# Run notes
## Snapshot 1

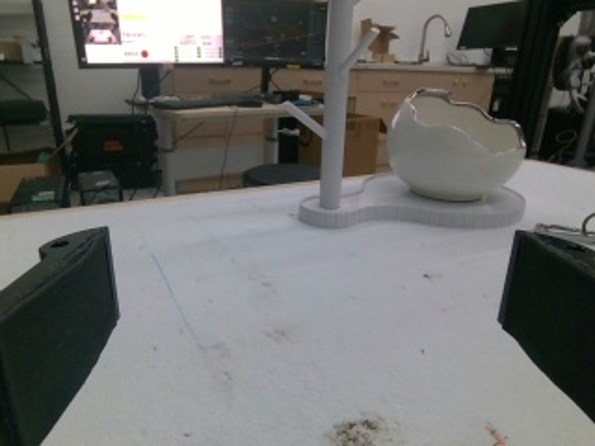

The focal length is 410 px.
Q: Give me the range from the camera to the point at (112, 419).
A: 16.4 cm
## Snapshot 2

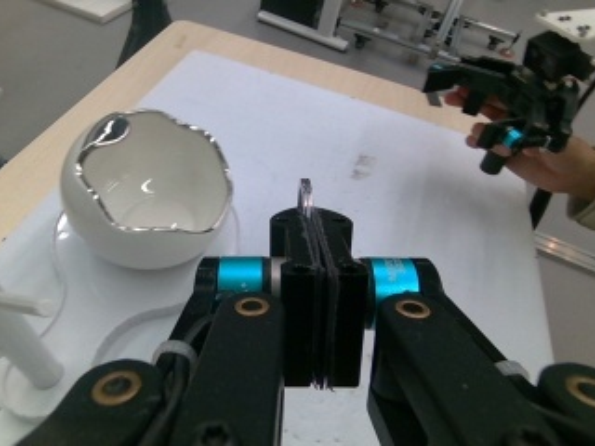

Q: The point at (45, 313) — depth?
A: 15.3 cm
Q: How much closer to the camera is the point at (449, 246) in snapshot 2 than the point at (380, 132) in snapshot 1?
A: 205.8 cm
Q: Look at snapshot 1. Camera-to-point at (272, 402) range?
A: 17.9 cm
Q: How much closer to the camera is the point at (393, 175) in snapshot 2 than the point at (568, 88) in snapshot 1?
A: 267.0 cm
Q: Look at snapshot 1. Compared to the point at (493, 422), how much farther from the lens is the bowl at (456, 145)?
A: 20.7 cm
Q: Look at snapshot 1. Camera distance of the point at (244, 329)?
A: 22.8 cm
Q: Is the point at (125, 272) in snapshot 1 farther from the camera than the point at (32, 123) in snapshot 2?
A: no
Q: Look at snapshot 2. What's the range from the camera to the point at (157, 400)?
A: 5.2 cm
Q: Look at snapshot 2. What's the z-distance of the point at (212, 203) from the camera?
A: 35.6 cm
